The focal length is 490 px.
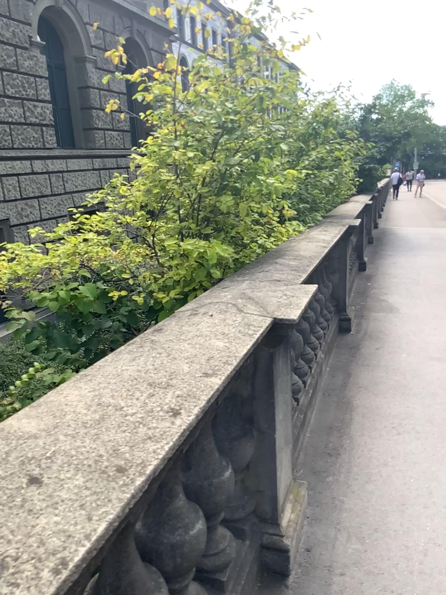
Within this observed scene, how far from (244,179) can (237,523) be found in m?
1.66

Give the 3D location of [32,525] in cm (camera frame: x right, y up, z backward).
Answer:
(-24, -30, -63)

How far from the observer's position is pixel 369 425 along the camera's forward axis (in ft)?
9.74

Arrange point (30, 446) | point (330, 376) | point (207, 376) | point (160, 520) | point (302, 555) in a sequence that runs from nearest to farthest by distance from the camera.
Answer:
1. point (30, 446)
2. point (207, 376)
3. point (160, 520)
4. point (302, 555)
5. point (330, 376)

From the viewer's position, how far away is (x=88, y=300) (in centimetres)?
278

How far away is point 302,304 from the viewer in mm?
1771

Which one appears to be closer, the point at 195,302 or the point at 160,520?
the point at 160,520

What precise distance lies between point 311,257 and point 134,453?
1.97 metres

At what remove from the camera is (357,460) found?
8.55ft

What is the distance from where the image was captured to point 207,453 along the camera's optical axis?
4.89 ft

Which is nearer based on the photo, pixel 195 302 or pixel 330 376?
pixel 195 302

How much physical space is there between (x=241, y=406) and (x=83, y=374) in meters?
0.76

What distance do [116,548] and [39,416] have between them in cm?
35

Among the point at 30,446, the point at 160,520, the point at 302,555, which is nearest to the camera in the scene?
the point at 30,446

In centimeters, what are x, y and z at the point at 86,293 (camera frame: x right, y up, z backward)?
(-77, -1, -278)

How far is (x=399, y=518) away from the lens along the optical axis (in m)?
2.16

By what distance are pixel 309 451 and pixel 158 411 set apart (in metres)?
2.01

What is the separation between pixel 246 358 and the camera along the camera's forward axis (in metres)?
1.75

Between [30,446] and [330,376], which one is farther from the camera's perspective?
[330,376]

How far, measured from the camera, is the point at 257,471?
6.19ft

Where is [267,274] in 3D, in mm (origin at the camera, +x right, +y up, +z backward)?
(203, 75, -2201)

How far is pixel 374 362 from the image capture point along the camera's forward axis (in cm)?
396

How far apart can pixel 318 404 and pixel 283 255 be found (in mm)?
1165
